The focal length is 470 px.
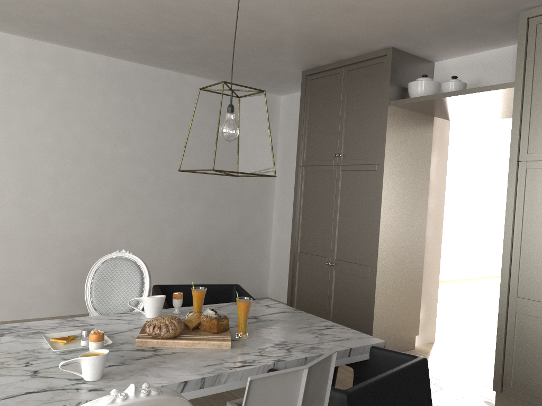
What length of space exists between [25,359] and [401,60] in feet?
10.4

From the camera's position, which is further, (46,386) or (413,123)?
(413,123)

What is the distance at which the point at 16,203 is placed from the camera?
3927mm

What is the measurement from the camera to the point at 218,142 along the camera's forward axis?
505 cm

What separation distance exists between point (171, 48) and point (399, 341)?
3056 mm

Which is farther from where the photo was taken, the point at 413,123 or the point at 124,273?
the point at 413,123

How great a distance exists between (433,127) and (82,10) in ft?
9.39

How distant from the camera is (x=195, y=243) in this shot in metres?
4.94

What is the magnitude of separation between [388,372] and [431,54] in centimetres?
278

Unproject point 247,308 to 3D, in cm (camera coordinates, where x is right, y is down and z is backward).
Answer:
(-10, 44, -195)

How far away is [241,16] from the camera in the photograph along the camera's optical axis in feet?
10.3

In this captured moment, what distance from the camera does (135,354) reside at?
1689mm

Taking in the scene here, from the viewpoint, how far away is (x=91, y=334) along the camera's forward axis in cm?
158

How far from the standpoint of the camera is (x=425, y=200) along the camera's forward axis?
3869 millimetres

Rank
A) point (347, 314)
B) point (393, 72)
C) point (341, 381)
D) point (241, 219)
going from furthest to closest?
point (241, 219), point (347, 314), point (393, 72), point (341, 381)

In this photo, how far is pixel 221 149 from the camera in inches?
200

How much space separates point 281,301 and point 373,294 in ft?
6.32

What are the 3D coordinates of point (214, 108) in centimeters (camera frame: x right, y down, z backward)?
(-61, -101, -499)

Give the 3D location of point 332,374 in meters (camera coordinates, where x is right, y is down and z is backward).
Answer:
(0.18, 0.52, -1.41)

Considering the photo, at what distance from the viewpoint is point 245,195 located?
5.28 metres

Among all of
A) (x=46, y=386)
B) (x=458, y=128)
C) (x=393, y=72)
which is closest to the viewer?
(x=46, y=386)

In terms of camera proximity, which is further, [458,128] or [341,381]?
[458,128]

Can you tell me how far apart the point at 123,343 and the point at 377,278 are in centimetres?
223
